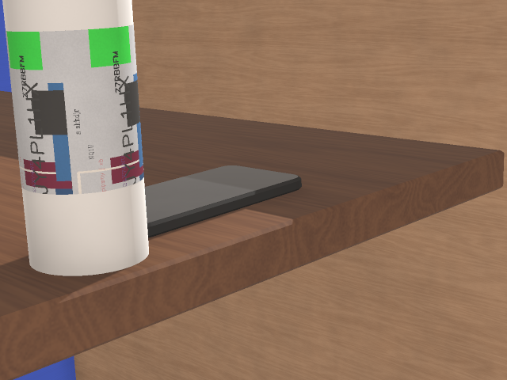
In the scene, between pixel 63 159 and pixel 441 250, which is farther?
pixel 441 250

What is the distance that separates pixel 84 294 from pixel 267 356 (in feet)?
2.943

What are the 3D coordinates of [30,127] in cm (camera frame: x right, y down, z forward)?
(-10.3, -2.9, 40.6)

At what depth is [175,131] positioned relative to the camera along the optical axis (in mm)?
798

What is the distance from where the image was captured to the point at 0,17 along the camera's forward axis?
1440 mm

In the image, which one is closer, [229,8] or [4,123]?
[4,123]

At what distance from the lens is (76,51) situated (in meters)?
0.394

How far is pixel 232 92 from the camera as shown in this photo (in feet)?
3.974

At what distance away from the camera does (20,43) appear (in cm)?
39.8

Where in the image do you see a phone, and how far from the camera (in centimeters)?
(211, 195), 52.8 centimeters

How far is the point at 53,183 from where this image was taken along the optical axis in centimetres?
40.8

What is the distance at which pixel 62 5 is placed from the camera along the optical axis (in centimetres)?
38.8

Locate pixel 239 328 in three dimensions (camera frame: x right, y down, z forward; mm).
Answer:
(-21, 206, 1300)

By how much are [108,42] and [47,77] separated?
3.2cm

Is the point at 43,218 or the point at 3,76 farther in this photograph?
the point at 3,76

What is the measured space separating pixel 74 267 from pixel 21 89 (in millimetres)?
86

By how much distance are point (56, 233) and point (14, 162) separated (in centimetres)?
29.3

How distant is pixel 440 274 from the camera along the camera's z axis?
3.380 feet
